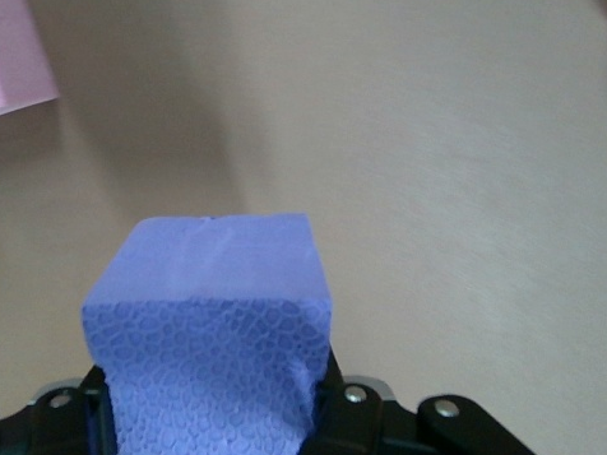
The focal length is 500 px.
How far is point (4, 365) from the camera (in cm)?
31.1
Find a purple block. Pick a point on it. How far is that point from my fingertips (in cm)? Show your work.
Where the fingertips would meet: pixel (221, 348), depth ~ 16.4 cm
Purple block: pixel (207, 314), depth ~ 11.8 cm
Forward = object depth - fingertip depth = 11.8 - 16.4 = -4.6 cm
Right of the fingertips ~ 0.0 cm
Down from the fingertips ~ -2.5 cm
Distance = sqrt(forward**2 + right**2 + down**2) = sqrt((-4.6)**2 + 0.0**2 + (-2.5)**2) = 5.2 cm
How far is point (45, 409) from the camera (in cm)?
10.9
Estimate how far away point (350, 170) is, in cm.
26.3
